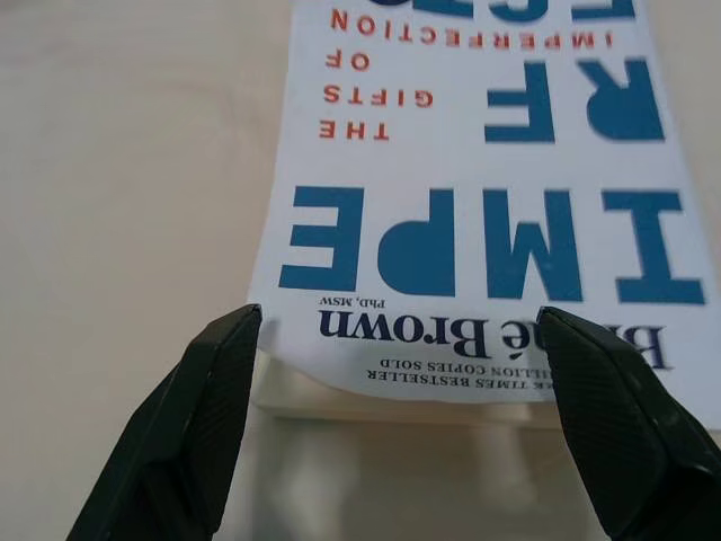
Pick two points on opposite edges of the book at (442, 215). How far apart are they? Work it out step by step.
Real size ≈ 13.4 cm
Edges: (268, 215), (696, 215)
Size in the image = 696 − 268 = 428 px
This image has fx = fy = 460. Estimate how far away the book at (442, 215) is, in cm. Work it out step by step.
Distance = focal length × real size ÷ size in the image = 460 × 13.4 ÷ 428 = 14.4 cm
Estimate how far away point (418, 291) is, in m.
0.14
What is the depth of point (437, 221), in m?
0.14
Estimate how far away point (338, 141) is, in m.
0.16
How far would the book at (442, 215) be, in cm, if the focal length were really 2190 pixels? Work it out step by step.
Distance = focal length × real size ÷ size in the image = 2190 × 13.4 ÷ 428 = 68.6 cm
